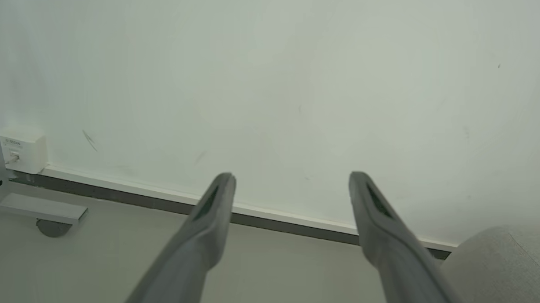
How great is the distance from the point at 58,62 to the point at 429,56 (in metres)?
0.797

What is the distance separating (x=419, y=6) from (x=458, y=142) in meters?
0.358

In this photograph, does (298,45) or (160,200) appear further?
(160,200)

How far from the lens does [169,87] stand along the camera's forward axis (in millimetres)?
635

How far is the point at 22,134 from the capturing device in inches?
25.90

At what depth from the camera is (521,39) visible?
0.575m

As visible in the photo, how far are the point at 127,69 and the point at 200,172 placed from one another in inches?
11.44

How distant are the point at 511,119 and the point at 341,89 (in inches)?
17.76

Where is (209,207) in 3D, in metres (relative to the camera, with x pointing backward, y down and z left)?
(-0.091, 0.018, 0.019)

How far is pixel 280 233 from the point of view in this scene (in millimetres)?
832

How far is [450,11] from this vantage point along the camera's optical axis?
0.555 metres

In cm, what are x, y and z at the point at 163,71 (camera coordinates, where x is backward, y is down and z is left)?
(-61.8, -17.1, 22.7)

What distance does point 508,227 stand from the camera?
1.766ft

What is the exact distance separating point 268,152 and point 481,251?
51.1 cm

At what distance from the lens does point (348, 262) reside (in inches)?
31.29

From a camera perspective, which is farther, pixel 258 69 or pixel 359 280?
pixel 359 280

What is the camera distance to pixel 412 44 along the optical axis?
587mm

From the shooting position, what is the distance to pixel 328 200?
78.2cm

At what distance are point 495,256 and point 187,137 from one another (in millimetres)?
704

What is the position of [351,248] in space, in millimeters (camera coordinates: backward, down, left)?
(-845, 301, -251)
